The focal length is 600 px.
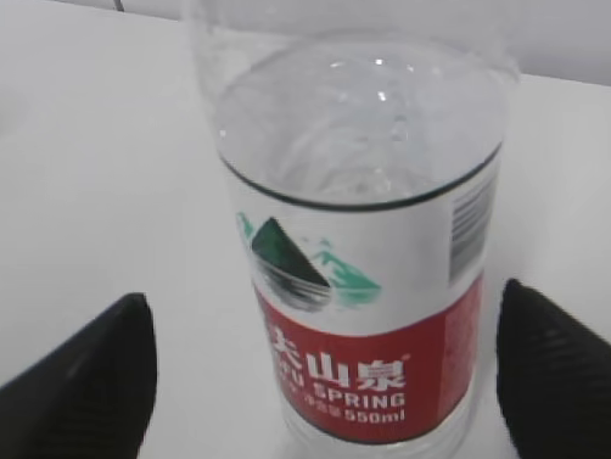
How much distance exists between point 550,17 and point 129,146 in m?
0.26

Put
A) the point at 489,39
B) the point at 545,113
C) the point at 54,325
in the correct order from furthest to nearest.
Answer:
the point at 489,39
the point at 545,113
the point at 54,325

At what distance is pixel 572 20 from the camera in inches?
13.56

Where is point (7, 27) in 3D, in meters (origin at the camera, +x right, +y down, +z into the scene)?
(-0.247, -0.169, 0.505)

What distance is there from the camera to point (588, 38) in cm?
34.7

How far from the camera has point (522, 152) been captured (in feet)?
1.01

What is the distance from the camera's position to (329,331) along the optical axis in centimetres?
13.7

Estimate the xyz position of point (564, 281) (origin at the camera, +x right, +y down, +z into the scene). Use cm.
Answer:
(10.7, 2.2, 24.5)

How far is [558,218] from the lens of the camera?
27.2cm

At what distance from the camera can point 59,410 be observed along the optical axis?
84 mm

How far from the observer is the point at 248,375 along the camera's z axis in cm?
23.2

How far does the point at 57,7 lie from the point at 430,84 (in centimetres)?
34.9

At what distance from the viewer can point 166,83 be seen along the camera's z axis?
406mm

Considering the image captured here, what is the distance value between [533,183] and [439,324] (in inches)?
7.03

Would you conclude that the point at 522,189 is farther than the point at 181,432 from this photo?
Yes

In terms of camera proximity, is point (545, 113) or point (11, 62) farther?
point (11, 62)

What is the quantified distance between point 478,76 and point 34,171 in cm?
27.1

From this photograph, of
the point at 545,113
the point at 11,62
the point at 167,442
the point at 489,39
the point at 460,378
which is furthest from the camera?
the point at 11,62

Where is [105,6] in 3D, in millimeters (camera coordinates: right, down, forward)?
(-170, -190, 511)

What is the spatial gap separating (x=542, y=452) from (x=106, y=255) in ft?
0.77

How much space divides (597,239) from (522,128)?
88 mm

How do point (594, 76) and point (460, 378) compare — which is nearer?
point (460, 378)

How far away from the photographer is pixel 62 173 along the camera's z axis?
34.3 centimetres
